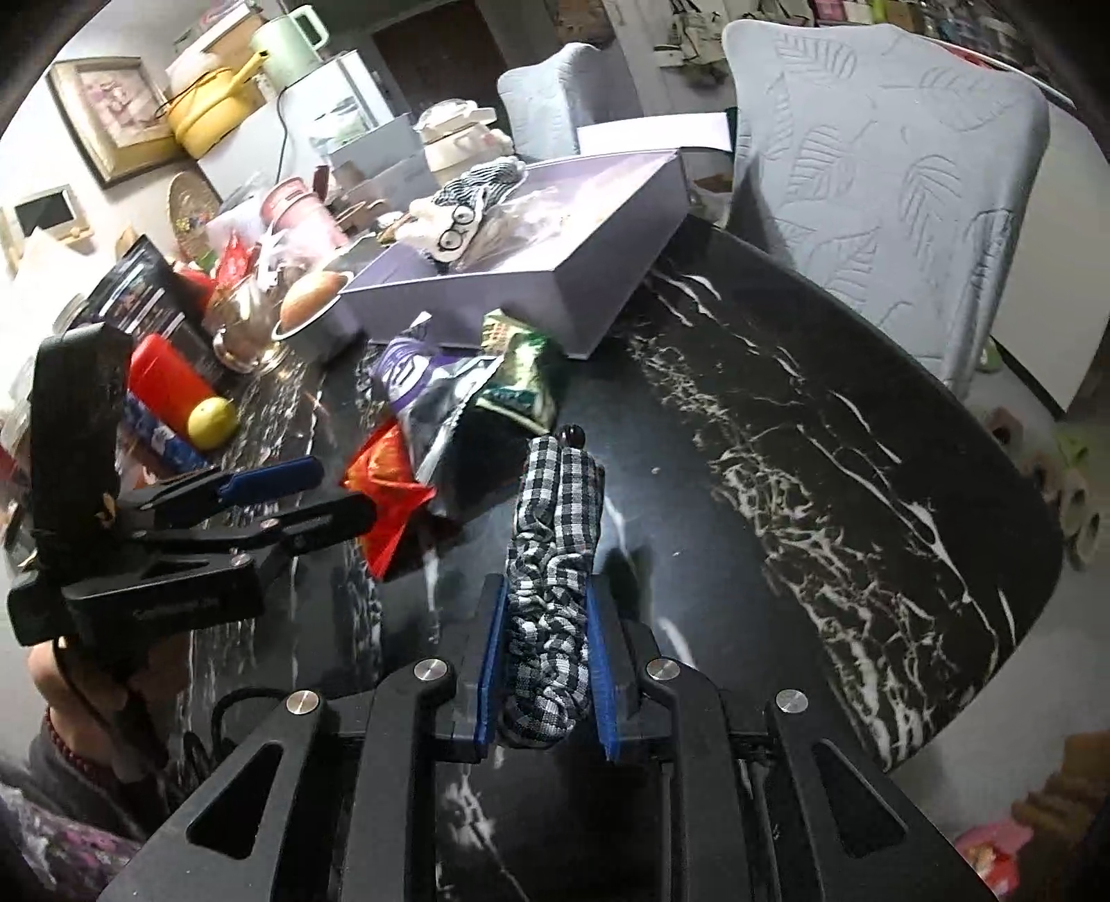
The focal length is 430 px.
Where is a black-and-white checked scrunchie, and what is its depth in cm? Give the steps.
Pixel: (556, 524)
Opposite edges: (508, 589), (584, 594)
Size in the image = √((584 - 508)² + (594 - 589)²) = 76 px
Actual size ≈ 2.0 cm
Distance from the camera = focal length × actual size / size in the image = 430 × 2.0 / 76 = 11.3 cm
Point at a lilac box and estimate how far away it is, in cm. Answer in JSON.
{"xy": [568, 283], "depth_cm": 19.8}
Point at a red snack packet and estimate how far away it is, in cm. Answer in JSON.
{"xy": [379, 471], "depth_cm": 19.1}
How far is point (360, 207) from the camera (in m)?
0.524
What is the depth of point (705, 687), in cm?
7.0
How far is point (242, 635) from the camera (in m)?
0.202
